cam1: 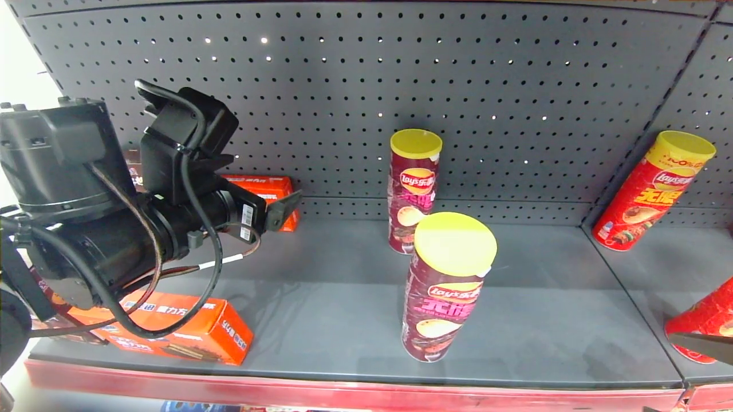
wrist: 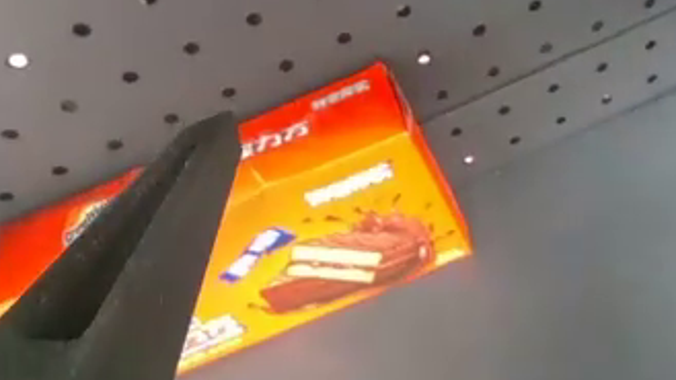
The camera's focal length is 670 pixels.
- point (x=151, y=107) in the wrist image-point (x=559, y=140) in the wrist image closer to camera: point (x=151, y=107) in the wrist image
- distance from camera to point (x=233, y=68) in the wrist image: 262 millimeters
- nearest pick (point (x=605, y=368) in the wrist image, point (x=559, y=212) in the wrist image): point (x=605, y=368) in the wrist image
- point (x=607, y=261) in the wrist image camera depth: 290 millimeters
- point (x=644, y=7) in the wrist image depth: 276 millimeters
